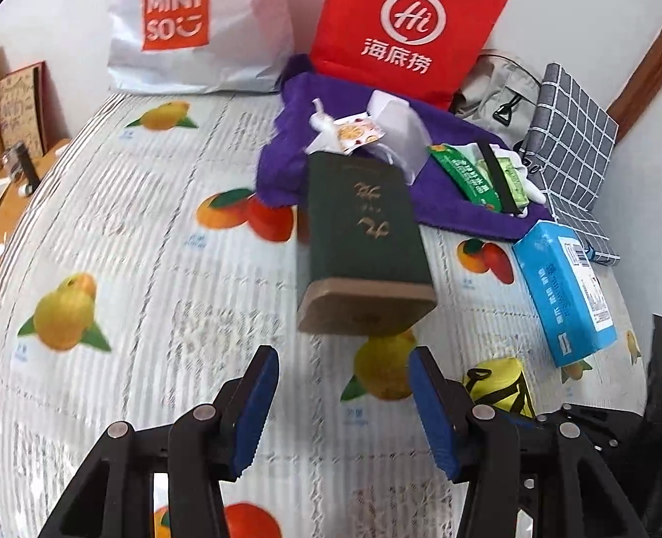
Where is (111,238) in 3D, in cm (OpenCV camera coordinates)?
(-17.6, -2.5, 19.9)

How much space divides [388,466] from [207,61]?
415 mm

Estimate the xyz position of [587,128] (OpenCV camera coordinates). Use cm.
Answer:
(45.9, -25.9, 36.4)

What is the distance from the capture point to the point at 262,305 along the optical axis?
0.210 meters

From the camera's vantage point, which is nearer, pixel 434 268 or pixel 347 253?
pixel 347 253

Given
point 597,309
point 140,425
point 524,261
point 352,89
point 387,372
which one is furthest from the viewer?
point 352,89

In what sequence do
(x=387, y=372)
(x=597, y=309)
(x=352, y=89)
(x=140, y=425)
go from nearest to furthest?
(x=140, y=425)
(x=387, y=372)
(x=597, y=309)
(x=352, y=89)

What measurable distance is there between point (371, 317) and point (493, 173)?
27.3 centimetres

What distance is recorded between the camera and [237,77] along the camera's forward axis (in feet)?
0.996

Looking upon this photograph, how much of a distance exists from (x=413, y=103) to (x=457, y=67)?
9.1cm

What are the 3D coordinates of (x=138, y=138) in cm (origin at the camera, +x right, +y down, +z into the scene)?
(-20.6, -13.8, 25.8)

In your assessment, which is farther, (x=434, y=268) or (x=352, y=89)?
(x=352, y=89)

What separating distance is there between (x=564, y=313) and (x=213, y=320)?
0.322 metres

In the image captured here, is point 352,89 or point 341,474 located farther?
point 352,89

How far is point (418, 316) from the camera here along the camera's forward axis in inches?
7.63

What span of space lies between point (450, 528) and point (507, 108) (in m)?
0.550

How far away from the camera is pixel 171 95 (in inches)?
12.04

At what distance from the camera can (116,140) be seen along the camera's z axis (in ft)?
0.822

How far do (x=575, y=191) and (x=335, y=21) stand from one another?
0.508 metres

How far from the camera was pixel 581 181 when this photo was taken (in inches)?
16.58

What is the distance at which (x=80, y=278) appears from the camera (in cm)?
17.5

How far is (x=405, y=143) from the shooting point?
0.322 meters

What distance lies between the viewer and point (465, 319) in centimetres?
25.1
